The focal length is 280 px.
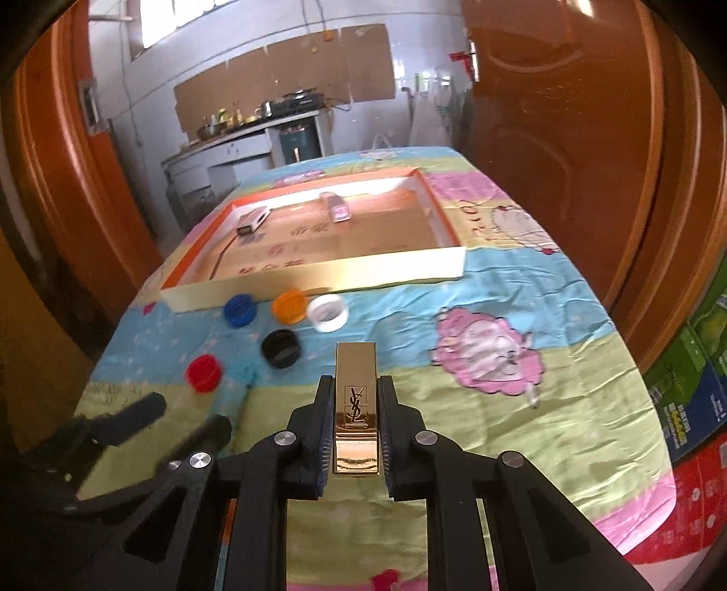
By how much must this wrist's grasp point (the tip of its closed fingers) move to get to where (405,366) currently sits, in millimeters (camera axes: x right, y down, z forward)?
(29, -1, 49)

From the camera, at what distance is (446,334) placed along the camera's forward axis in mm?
192

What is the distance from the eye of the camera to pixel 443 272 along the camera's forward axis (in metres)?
0.225

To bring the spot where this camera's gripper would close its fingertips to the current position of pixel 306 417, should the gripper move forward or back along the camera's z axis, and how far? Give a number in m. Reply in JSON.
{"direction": "back", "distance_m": 0.041}

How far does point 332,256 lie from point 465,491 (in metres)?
0.253

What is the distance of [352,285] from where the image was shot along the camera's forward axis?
0.236 m

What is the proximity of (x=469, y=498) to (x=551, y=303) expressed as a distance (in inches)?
8.09

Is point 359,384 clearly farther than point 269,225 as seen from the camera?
No

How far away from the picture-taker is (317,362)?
0.193 metres

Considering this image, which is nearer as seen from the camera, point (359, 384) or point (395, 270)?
point (359, 384)

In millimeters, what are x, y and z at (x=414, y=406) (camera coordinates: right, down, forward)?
(33, 55, 156)

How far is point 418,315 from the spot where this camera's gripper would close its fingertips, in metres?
0.097

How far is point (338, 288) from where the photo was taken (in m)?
0.238

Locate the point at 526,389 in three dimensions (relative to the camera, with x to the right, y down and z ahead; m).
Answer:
(0.107, 0.049, 0.150)

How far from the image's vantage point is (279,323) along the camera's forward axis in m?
0.226

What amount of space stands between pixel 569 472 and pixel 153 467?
27.0 centimetres

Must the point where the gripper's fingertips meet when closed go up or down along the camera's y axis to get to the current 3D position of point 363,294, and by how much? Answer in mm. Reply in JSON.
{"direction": "up", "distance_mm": 50}

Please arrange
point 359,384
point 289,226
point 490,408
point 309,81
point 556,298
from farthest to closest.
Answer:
point 309,81, point 289,226, point 556,298, point 490,408, point 359,384

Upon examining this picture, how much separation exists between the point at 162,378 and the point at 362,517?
0.199m

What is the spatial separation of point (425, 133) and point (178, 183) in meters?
1.746

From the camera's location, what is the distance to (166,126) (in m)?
1.650

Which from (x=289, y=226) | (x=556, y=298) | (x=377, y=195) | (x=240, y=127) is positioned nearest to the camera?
(x=556, y=298)

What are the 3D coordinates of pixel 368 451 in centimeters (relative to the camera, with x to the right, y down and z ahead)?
(0.4, 5.3, 9.7)

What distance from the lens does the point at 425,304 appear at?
21.4 centimetres

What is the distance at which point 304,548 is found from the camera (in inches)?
4.09

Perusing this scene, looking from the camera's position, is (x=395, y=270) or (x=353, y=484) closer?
(x=353, y=484)

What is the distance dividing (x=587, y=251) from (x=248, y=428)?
67.3 centimetres
